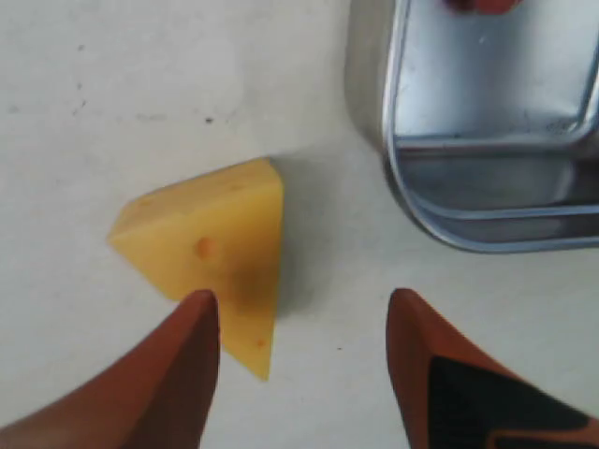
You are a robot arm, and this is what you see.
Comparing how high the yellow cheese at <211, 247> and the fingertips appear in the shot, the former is higher.
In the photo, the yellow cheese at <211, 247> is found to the left of the gripper.
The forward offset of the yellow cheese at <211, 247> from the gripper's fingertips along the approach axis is 1.8 centimeters.
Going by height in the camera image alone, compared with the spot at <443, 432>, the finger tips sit higher.
